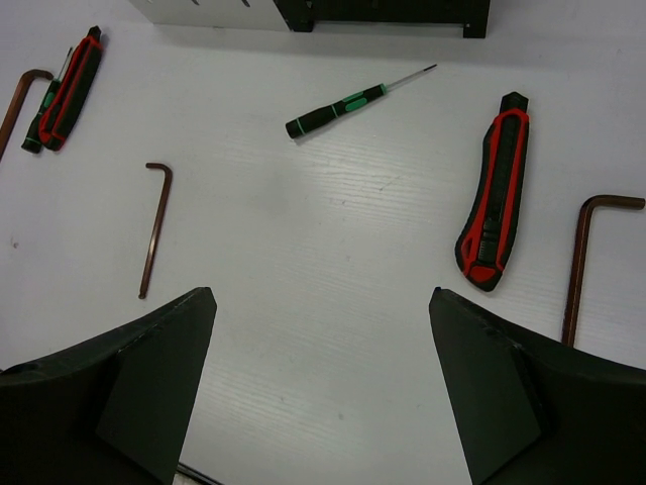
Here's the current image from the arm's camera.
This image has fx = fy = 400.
Operator: Is a rightward move in the image the correct choice for getting from the red-and-black utility knife at (482, 248) to the green screwdriver at (317, 118)?
Robot: no
Operator: Which of the green screwdriver at (317, 118) or the red-and-black utility knife at (482, 248) would a wiper moving downward from the image's top border reach sooner?
Robot: the green screwdriver
Operator: If the green screwdriver at (317, 118) slid into the hex key at (600, 201), which way would the hex key at (600, 201) get knocked from the camera's view, right or left?
Robot: right
Operator: Would a small pan to the left move the red-and-black utility knife at (482, 248) closer to the edge of the picture?
Robot: yes
Operator: In OpenGL-style texture coordinates with v = 0 at the bottom of the image, which has the greater v, the green screwdriver at (317, 118) or the hex key at (600, 201)?
Robot: the green screwdriver
